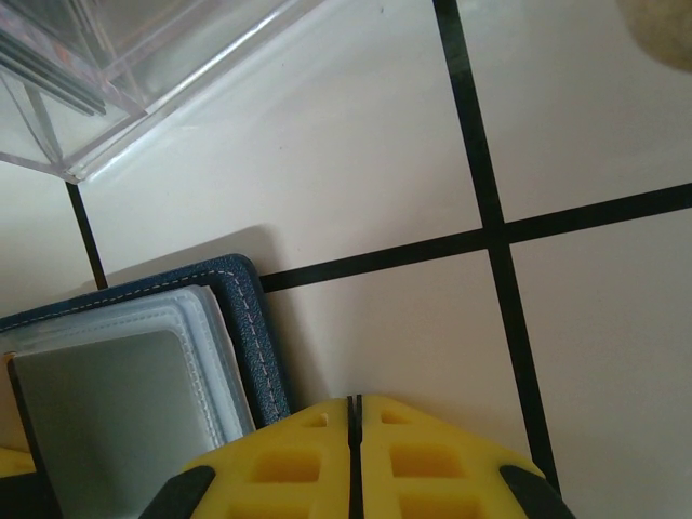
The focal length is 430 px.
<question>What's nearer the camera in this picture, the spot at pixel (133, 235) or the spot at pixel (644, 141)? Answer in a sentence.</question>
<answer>That would be the spot at pixel (644, 141).</answer>
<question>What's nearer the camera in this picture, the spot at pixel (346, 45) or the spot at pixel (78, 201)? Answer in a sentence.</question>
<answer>That would be the spot at pixel (346, 45).</answer>
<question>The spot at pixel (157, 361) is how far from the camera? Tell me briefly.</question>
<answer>Estimated at 9.5 cm.</answer>
